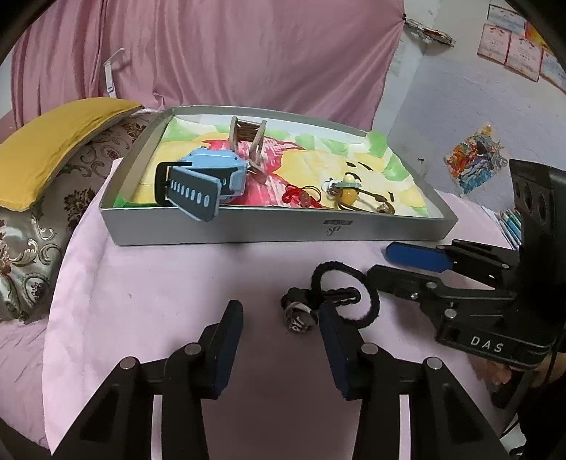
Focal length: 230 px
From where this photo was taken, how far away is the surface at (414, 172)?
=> Approximately 0.282 metres
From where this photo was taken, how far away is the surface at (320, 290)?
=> Approximately 0.137 metres
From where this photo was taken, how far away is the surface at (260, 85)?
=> Approximately 1.000 metres
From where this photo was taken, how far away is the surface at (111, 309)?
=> Approximately 0.100 metres
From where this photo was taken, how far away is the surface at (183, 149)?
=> Approximately 0.234 metres
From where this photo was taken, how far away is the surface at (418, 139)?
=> Approximately 1.112 metres
